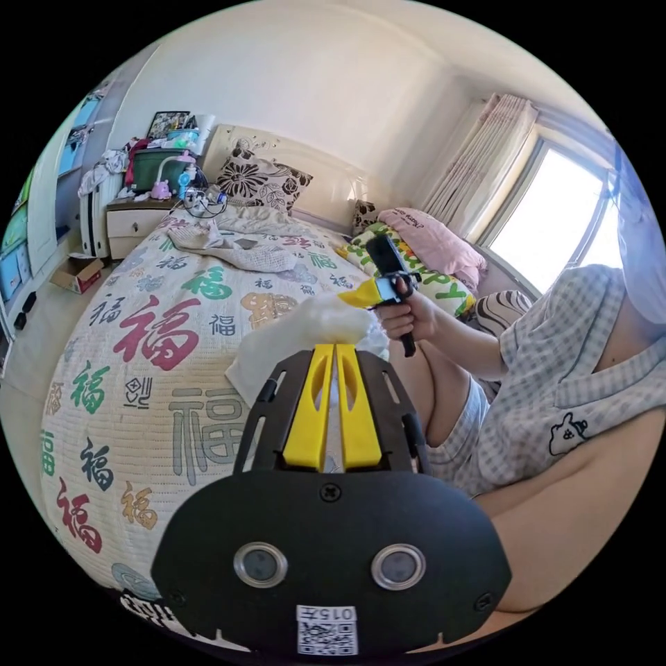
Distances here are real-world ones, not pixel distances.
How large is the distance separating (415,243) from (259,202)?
3.819 feet

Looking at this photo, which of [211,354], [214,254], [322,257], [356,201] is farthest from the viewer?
[356,201]

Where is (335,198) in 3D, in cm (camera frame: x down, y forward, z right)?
(-139.4, 165.0, 0.6)

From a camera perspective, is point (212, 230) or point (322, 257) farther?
point (322, 257)

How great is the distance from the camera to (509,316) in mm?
814

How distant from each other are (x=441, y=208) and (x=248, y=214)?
1.78 metres

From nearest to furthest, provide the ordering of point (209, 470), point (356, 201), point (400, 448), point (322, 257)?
1. point (400, 448)
2. point (209, 470)
3. point (322, 257)
4. point (356, 201)

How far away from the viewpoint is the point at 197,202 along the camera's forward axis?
2.784 feet

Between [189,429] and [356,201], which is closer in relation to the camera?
[189,429]

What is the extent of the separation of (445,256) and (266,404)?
56.04 inches

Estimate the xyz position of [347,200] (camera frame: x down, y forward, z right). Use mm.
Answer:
(-1419, 1713, 135)

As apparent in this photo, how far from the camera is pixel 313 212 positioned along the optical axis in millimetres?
1652

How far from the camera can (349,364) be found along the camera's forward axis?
0.345 feet

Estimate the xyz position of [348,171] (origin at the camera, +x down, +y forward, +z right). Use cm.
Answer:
(-167.9, 151.9, 13.8)

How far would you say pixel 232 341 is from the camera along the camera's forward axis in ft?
1.43

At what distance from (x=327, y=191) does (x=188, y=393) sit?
2007mm

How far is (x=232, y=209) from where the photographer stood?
96.8 centimetres

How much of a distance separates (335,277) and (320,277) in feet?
0.35

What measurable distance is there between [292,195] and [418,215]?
1028mm

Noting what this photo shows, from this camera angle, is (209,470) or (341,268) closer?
(209,470)

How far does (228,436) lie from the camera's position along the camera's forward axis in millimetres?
294

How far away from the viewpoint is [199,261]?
0.59 metres

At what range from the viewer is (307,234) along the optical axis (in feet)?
4.17
